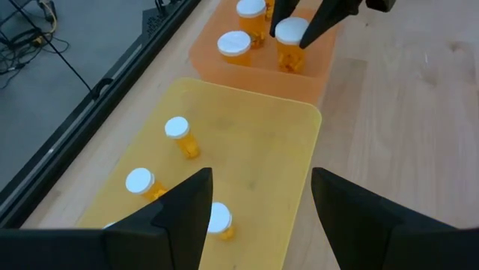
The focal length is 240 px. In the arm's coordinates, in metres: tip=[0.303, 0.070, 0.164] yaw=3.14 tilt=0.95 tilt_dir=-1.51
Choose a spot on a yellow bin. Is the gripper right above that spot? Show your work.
Yellow bin: pixel (257, 128)
Going straight down, the gripper lands at: (267, 248)
Error right in the image ≈ -0.005 m
Error up in the image ≈ 0.146 m
Image right, in the arm's axes = (cos(yaw), sin(yaw)) = (cos(3.14), sin(3.14)) = (-1.000, 0.002)
Image up, in the arm's axes = (-sin(yaw), cos(yaw)) = (-0.002, -1.000)
Move = error right × image right + error up × image up = -0.005 × (-1.000, 0.002) + 0.146 × (-0.002, -1.000) = (0.005, -0.146) m
Target = tip + move = (0.303, 0.070) + (0.005, -0.146) = (0.308, -0.076) m
Distance to move = √(0.005² + (-0.146)²) = 0.146 m
Lined up (within 0.02 m)? 0.146 ≥ 0.02, so no
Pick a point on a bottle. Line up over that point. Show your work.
Bottle: pixel (253, 19)
Going straight down, the gripper lands at: (267, 248)
Error right in the image ≈ -0.001 m
Error up in the image ≈ 0.305 m
Image right, in the arm's axes = (cos(yaw), sin(yaw)) = (cos(3.14), sin(3.14)) = (-1.000, 0.002)
Image up, in the arm's axes = (-sin(yaw), cos(yaw)) = (-0.002, -1.000)
Move = error right × image right + error up × image up = -0.001 × (-1.000, 0.002) + 0.305 × (-0.002, -1.000) = (0.000, -0.305) m
Target = tip + move = (0.303, 0.070) + (0.000, -0.305) = (0.303, -0.235) m
Distance to move = √(0.000² + (-0.305)²) = 0.305 m
Lined up before moving (within 0.02 m)? 0.305 ≥ 0.02, so no
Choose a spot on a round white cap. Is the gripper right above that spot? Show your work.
Round white cap: pixel (290, 29)
Going straight down, the gripper lands at: (267, 248)
Error right in the image ≈ 0.046 m
Error up in the image ≈ 0.245 m
Image right, in the arm's axes = (cos(yaw), sin(yaw)) = (cos(3.14), sin(3.14)) = (-1.000, 0.002)
Image up, in the arm's axes = (-sin(yaw), cos(yaw)) = (-0.002, -1.000)
Move = error right × image right + error up × image up = 0.046 × (-1.000, 0.002) + 0.245 × (-0.002, -1.000) = (-0.046, -0.245) m
Target = tip + move = (0.303, 0.070) + (-0.046, -0.245) = (0.257, -0.175) m
Distance to move = √((-0.046)² + (-0.245)²) = 0.249 m
Lined up (within 0.02 m)? 0.249 ≥ 0.02, so no
